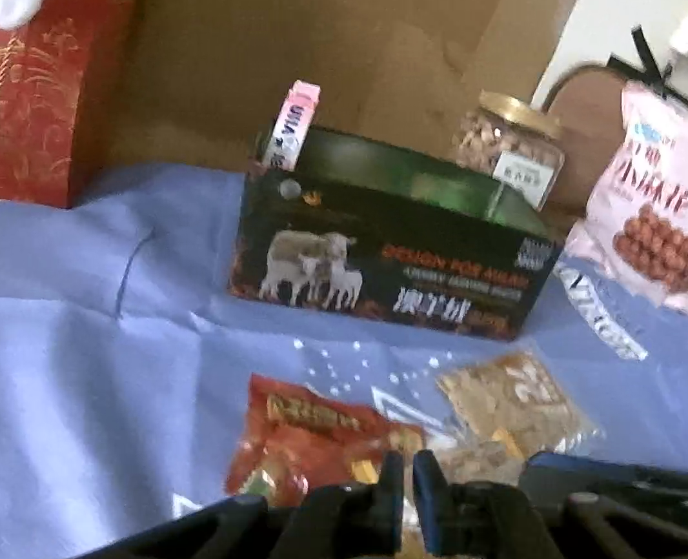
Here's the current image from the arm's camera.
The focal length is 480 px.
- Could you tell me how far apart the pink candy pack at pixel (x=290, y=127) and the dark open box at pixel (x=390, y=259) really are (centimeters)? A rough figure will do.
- 13 cm
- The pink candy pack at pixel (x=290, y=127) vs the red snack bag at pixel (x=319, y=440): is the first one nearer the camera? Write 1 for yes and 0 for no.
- 0
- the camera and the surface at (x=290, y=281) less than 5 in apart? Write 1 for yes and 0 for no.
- 0
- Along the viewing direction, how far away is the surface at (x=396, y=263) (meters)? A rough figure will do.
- 0.28 m
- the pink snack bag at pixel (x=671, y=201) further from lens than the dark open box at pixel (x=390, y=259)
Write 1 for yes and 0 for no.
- 1
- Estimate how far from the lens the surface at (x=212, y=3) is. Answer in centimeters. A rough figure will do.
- 37 cm
